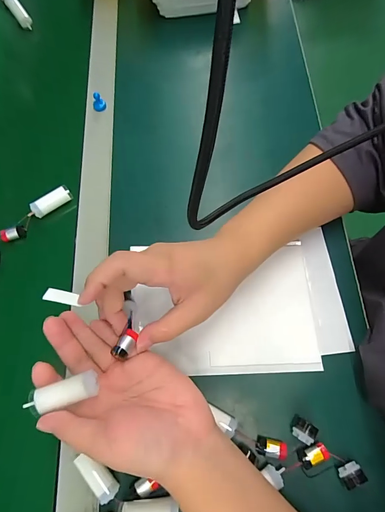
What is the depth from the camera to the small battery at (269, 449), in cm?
32.1
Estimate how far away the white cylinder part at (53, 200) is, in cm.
41.8
